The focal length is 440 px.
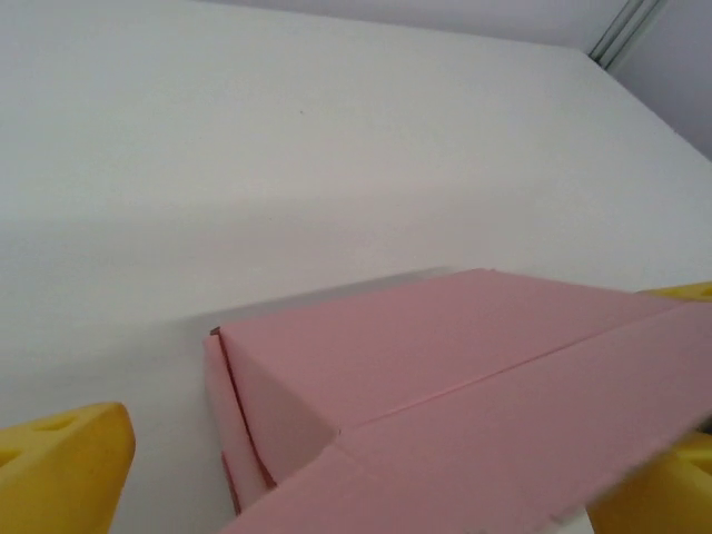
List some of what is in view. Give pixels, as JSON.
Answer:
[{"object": "paper box", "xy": [445, 379]}]

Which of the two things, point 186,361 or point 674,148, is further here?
point 674,148

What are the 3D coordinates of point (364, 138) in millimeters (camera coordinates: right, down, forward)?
(10, -102, 348)

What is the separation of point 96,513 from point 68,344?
12.9cm

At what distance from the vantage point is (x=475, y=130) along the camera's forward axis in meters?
0.410

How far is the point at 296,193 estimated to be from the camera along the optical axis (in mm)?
287

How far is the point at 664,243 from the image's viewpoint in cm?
38.9

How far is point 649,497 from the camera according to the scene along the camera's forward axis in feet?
0.235

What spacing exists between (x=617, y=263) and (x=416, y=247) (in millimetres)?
182

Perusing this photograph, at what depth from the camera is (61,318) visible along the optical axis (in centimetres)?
19.2

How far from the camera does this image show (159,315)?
20.7 cm

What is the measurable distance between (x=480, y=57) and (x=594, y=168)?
198 millimetres

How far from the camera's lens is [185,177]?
26.5 centimetres

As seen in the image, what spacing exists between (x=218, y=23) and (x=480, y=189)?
0.275m

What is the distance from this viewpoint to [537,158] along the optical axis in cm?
41.4

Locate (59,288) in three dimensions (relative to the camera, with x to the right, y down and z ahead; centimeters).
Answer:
(-13.6, 1.0, 20.1)

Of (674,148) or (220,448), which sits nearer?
(220,448)

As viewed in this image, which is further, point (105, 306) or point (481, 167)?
point (481, 167)
